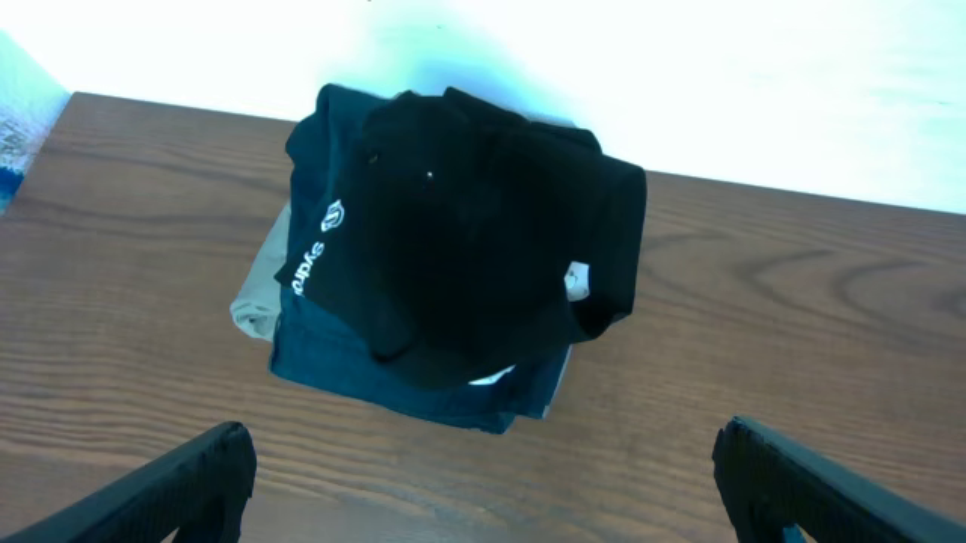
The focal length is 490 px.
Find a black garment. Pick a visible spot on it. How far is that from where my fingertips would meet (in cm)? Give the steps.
Where the fingertips would meet: pixel (481, 445), depth ≈ 9.5 cm
Black garment: pixel (480, 198), depth ≈ 35.0 cm
Forward = object depth - fingertip depth = 35.0 - 9.5 = 25.5 cm
Right of the fingertips ≈ -0.3 cm
Down from the fingertips ≈ -8.6 cm
Straight-line distance = sqrt(forward^2 + right^2 + down^2) = sqrt(25.5^2 + (-0.3)^2 + (-8.6)^2) = 26.9 cm
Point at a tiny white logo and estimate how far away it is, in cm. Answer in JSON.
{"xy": [334, 216], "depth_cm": 33.4}
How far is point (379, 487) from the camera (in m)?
0.40
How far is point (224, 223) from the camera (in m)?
0.48
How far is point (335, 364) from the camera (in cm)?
37.0
